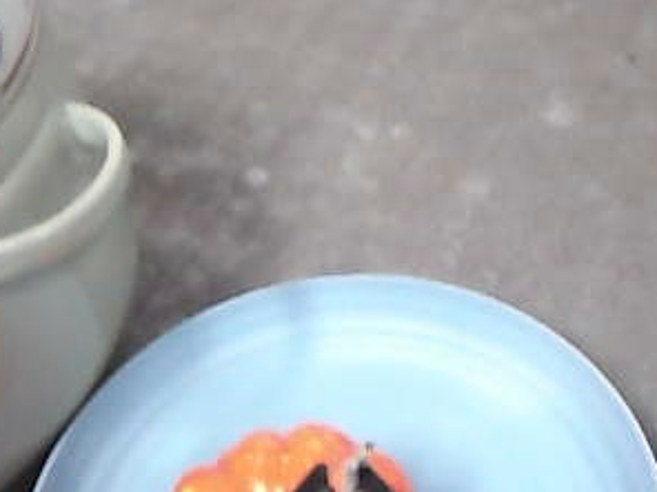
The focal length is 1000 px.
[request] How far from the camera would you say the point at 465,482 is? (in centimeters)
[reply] About 33.4 cm
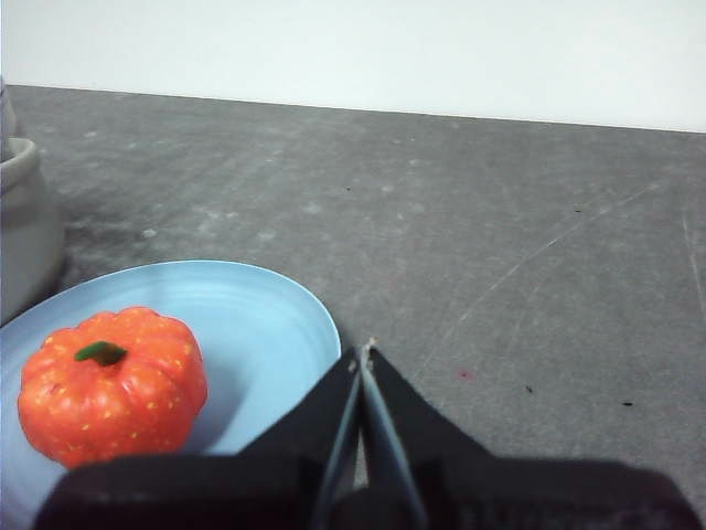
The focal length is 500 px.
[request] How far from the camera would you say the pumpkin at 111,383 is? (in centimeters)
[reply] About 21.3 cm
